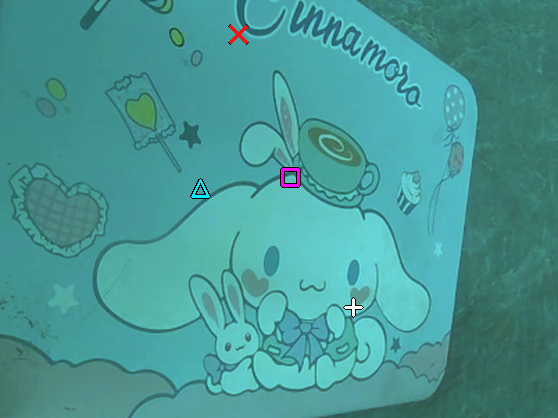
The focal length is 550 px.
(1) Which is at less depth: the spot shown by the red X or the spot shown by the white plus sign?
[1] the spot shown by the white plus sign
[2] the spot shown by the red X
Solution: 2
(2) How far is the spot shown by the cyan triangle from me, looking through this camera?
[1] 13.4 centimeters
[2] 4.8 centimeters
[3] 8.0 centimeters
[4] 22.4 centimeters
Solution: 1
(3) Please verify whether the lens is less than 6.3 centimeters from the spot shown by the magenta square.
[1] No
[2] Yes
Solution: 1
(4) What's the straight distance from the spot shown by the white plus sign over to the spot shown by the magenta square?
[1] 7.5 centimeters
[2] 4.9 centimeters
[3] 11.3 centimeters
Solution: 2
